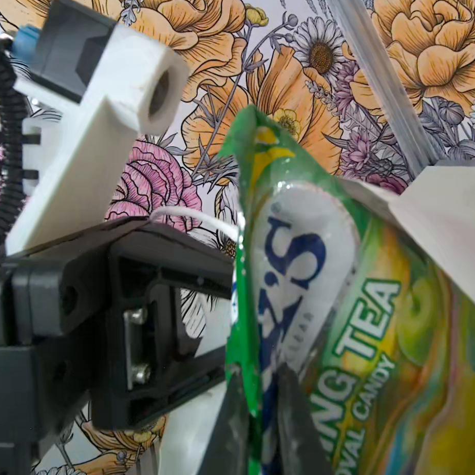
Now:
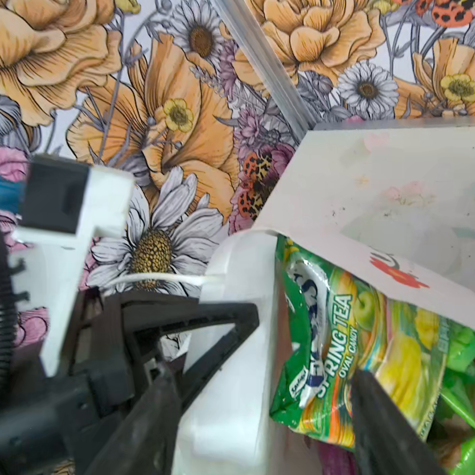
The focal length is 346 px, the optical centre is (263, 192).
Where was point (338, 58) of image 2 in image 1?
[474, 81]
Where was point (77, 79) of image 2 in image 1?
[201, 77]
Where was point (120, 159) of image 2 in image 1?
[224, 157]
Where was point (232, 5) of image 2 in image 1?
[359, 26]
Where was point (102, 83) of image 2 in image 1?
[221, 84]
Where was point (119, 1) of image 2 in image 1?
[250, 13]
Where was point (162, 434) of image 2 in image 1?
on the gripper
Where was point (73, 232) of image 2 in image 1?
moved
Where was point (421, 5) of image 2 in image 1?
out of view
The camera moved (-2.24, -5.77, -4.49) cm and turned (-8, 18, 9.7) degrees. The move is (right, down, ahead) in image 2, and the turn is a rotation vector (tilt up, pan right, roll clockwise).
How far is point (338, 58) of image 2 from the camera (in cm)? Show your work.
In image 1: (474, 81)
Lens distortion: small, but non-square pixels can throw off triangulation
Depth ~ 66.8 cm
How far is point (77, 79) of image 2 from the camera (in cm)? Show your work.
In image 1: (201, 77)
Lens distortion: small, but non-square pixels can throw off triangulation
Depth ~ 52.7 cm
